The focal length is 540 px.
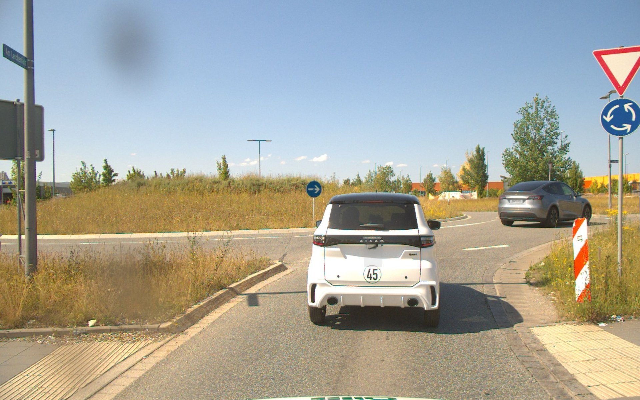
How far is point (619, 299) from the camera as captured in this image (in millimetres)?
6475

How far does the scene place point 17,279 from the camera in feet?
21.6

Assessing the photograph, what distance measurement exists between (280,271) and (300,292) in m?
1.72

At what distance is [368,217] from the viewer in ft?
19.7

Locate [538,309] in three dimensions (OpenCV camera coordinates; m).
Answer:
(2.72, 1.37, 6.86)

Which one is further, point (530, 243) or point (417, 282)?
point (530, 243)

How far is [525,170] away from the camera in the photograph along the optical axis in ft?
194

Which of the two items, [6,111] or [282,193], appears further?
[282,193]

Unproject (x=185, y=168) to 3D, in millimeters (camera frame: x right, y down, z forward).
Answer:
(-7996, -1518, 30694)

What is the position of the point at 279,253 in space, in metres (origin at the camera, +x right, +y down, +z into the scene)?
(-1.04, 1.25, 12.31)

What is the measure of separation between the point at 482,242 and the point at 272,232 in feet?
22.2

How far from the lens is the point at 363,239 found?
235 inches

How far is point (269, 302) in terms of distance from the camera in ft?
23.8

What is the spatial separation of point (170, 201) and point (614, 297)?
19.1 meters

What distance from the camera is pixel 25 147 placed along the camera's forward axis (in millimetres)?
8707

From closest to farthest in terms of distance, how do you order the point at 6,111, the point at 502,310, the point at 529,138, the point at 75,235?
the point at 502,310, the point at 6,111, the point at 75,235, the point at 529,138

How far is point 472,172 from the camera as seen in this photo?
234ft

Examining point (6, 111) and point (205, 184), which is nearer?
point (6, 111)

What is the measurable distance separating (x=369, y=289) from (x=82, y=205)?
833 inches

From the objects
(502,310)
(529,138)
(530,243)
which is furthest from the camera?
(529,138)

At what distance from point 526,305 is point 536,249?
19.4 feet

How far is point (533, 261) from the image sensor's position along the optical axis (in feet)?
33.6

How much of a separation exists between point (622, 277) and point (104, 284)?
708cm
